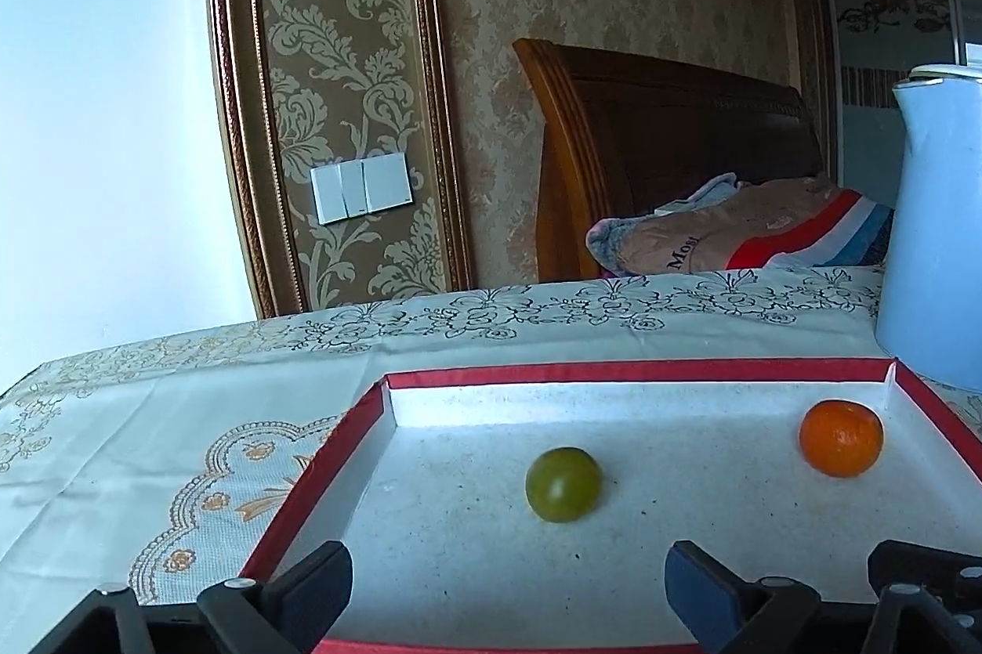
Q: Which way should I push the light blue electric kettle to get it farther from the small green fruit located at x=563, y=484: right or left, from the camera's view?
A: right
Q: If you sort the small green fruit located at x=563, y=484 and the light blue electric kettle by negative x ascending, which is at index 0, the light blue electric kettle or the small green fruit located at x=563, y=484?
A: the light blue electric kettle
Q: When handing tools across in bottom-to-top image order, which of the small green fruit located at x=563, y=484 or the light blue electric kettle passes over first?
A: the small green fruit
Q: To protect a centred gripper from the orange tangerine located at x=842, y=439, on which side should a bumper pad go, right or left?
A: right
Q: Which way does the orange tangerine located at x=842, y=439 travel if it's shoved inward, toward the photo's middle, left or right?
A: left
